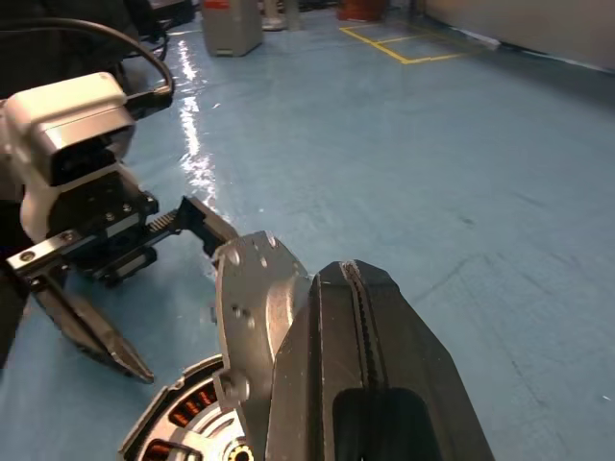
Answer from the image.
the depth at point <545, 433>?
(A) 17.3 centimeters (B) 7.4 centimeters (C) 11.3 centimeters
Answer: A
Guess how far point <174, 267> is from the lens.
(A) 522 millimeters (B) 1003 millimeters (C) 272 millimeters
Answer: C
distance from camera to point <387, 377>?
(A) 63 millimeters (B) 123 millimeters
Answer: A
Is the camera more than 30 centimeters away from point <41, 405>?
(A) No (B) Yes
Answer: A
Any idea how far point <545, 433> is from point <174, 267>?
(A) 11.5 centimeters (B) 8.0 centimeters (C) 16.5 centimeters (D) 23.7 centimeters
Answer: D
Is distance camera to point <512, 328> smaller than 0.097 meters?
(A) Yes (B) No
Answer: B
